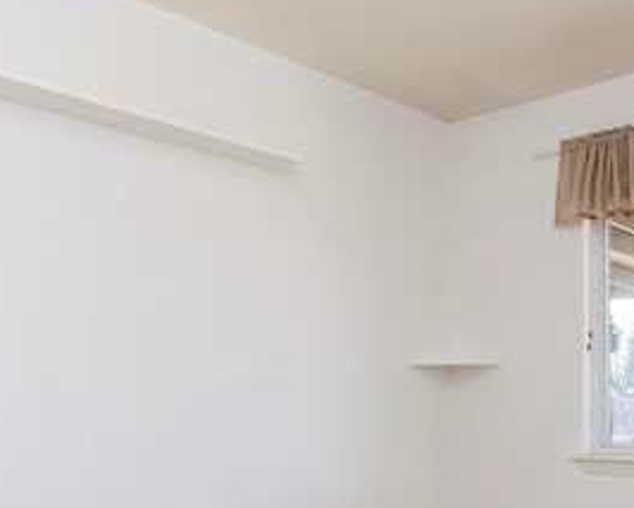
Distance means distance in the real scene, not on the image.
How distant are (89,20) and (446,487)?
2.33m

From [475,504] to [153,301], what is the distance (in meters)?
1.72

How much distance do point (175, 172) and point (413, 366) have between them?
4.32 feet

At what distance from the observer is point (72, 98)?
2.66 m

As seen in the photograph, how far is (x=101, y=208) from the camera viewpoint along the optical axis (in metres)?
2.85

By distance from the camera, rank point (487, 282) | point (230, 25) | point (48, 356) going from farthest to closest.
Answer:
1. point (487, 282)
2. point (230, 25)
3. point (48, 356)

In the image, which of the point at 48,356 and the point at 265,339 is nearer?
the point at 48,356

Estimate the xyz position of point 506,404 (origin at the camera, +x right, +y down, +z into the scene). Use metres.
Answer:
(0.84, 0.66, 3.53)

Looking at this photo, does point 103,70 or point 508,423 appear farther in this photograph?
point 508,423

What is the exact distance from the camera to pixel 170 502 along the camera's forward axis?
2836mm

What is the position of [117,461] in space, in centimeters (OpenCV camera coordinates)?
(-63, 68, 275)

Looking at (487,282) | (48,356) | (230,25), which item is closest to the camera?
(48,356)

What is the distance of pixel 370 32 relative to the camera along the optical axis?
3.10 m

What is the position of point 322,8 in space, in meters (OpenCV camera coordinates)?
(0.04, -0.80, 2.95)

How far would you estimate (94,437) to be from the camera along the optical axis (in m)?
2.71

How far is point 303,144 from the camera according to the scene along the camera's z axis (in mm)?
3422

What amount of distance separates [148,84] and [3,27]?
1.46 ft

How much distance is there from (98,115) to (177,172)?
331mm

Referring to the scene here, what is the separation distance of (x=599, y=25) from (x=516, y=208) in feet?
3.16

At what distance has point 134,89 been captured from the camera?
297cm

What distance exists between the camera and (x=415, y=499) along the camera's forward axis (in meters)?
3.57

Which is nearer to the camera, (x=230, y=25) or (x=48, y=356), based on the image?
(x=48, y=356)

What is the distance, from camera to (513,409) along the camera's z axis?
11.5 ft
